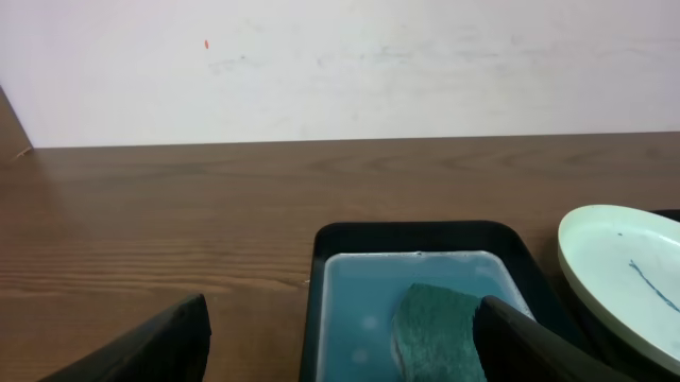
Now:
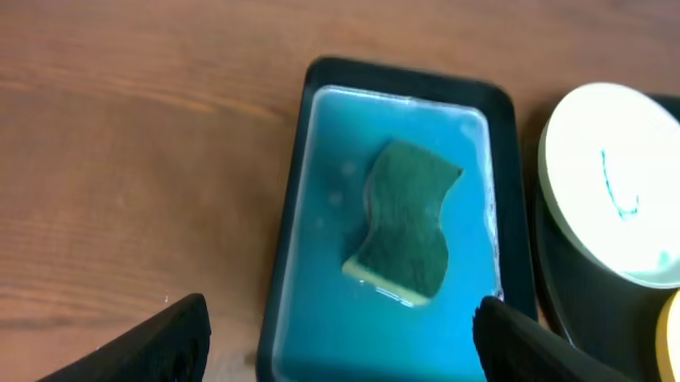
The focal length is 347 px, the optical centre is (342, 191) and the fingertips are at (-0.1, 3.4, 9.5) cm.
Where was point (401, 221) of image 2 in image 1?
[439, 364]
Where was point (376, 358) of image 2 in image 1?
out of view
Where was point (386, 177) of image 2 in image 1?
[410, 322]
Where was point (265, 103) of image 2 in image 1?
[279, 277]
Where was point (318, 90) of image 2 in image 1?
[328, 259]
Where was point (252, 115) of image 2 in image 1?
[267, 289]
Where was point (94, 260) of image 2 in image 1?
out of view
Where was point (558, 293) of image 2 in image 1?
out of view
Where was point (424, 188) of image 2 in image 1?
[454, 325]
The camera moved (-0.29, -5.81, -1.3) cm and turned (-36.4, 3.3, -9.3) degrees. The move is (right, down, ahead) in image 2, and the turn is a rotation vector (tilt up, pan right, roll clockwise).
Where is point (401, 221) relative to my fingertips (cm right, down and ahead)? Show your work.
In image 1: (439, 364)
Lens distortion: small
Corrected for the turn = (439, 364) rotated by (36.4, -3.3, 9.3) degrees = (400, 141)
Parallax in y = 141 - 221 = -80 px
Pixels from centre = 141 - 191 = -50 px
Depth = (focal length · move down - pixels from centre · move ahead) / parallax = (347 · (-5.81) - (-50) · (-1.3)) / (-80) = (-2016.07 - 65) / (-80) = -2081.07 / (-80) = 26.0 cm
Right of the camera = (x - centre x) · depth / focal length = (401 - 342) · 26.0 / 347 = 4.4 cm
Down from the camera = (y - centre y) · depth / focal length = (221 - 191) · 26.0 / 347 = 2.2 cm
Offset = (right, down, depth) - fingertips = (4.4, 2.2, 26.0) - (-0.1, 3.4, 9.5) = (4.5, -1.2, 16.5) cm
Between the fingers? no
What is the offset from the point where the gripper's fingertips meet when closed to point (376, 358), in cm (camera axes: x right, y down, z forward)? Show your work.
In image 1: out of view, so can't triangulate
Depth ≈ 25.0 cm
Right of the camera = (x - centre x) · depth / focal length = (376 - 342) · 25.0 / 347 = 2.4 cm
Down from the camera = (y - centre y) · depth / focal length = (358 - 191) · 25.0 / 347 = 12.0 cm
Offset = (right, down, depth) - fingertips = (2.4, 12.0, 25.0) - (-0.1, 3.4, 9.5) = (2.5, 8.6, 15.5) cm
Between the fingers? no
